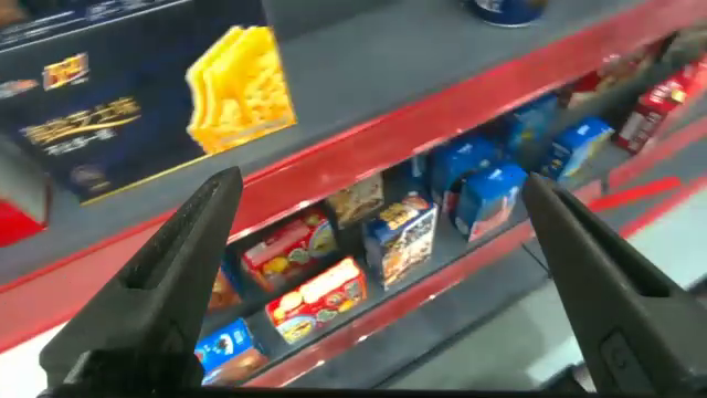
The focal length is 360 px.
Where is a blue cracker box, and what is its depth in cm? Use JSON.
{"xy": [492, 187], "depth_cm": 58.5}
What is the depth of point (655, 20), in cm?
38.6
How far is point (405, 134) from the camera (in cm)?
29.7
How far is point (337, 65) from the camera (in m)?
0.319
